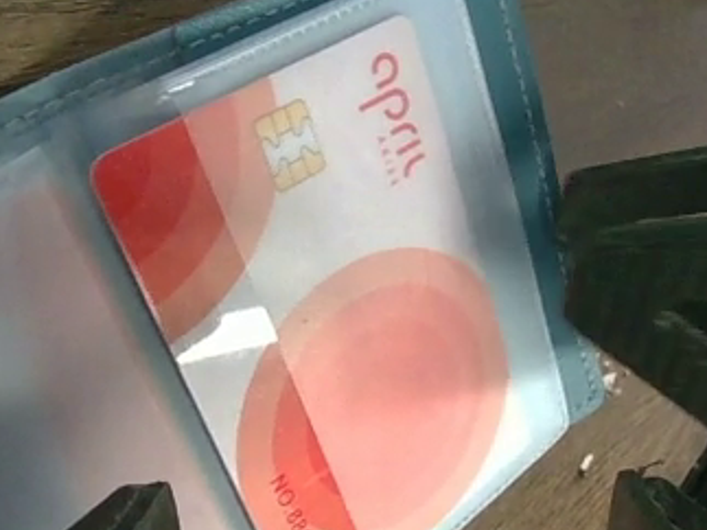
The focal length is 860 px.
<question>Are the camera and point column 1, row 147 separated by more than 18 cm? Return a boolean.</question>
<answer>false</answer>
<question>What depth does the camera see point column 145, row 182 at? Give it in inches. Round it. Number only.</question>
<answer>4</answer>
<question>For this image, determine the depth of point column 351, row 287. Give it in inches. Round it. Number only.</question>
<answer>5</answer>
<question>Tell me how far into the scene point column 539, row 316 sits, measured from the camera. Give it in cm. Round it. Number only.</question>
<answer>16</answer>
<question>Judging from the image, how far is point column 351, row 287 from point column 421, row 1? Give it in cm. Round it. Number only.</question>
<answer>5</answer>
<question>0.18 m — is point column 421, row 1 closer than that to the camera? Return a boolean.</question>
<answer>true</answer>
